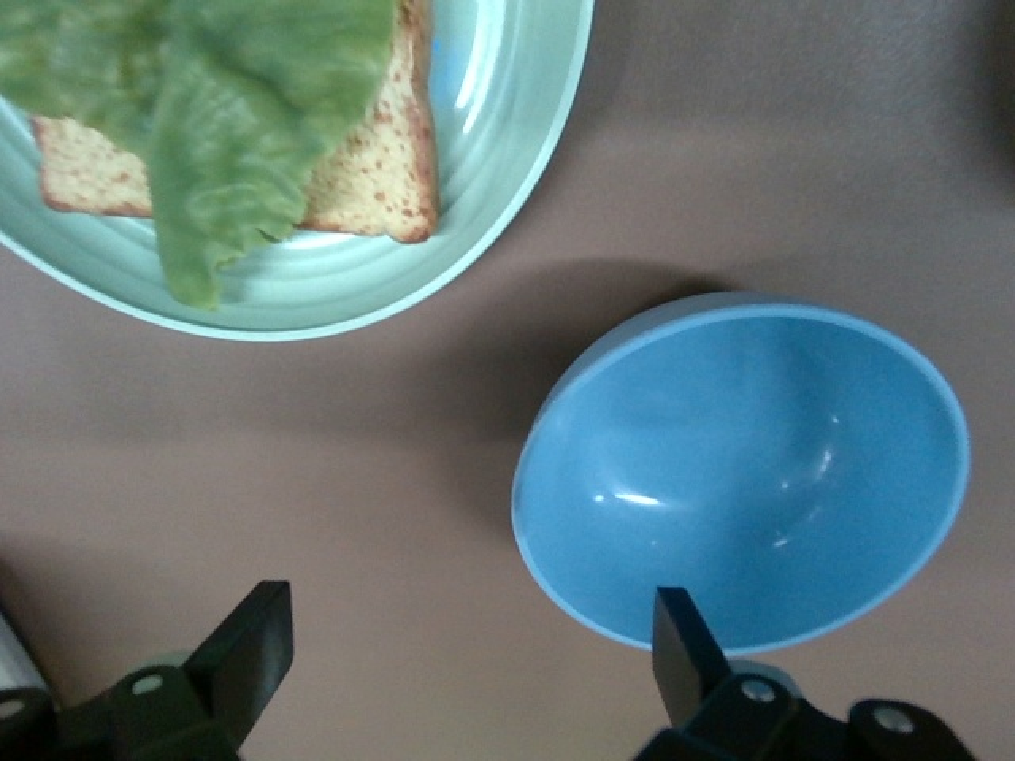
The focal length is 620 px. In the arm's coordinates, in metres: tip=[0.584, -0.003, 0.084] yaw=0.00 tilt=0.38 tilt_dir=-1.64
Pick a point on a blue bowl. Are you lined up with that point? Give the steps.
Blue bowl: pixel (758, 452)
Spot straight below the gripper: (492, 439)
Error right in the image ≈ 0.104 m
Error up in the image ≈ -0.002 m
Image right, in the arm's axes = (cos(yaw), sin(yaw)) = (cos(0.00), sin(0.00)) = (1.000, 0.000)
Image up, in the arm's axes = (-sin(yaw), cos(yaw)) = (0.000, 1.000)
Move = error right * image right + error up * image up = 0.104 * (1.000, 0.000) + (-0.002) * (0.000, 1.000) = (0.104, -0.002) m
Goal = tip + move = (0.584, -0.003) + (0.104, -0.002) = (0.688, -0.005) m
Length of the move = sqrt(0.104^2 + (-0.002)^2) = 0.104 m
Lined up (within 0.02 m)? 0.104 >= 0.02, so no
